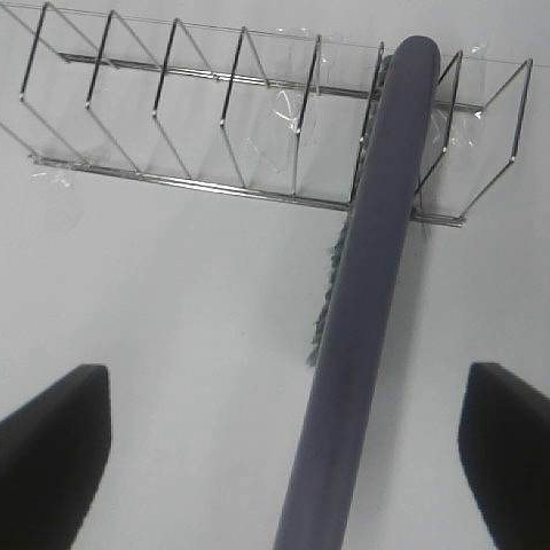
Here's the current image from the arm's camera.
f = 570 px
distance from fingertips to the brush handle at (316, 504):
14.6 cm
